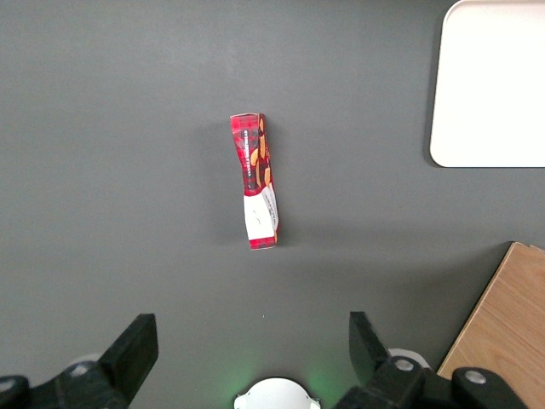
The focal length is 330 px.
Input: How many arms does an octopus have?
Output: An octopus has eight arms.
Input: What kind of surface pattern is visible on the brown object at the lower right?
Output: Wood grain
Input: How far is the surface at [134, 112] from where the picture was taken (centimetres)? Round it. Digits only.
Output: 58
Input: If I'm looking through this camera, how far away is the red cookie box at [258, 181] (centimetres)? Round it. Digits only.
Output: 52
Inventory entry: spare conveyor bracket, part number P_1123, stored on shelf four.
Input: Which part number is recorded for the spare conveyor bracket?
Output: P_1123
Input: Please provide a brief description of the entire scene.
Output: A narrow red and white package lies on a plain grey surface. A pale, flat object with a rounded corner is partly visible at the upper right, and a brown object with wood grain is at the lower right. Black gripper parts and a white rounded object appear along the bottom edge.
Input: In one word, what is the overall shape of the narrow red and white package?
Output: Rectangular
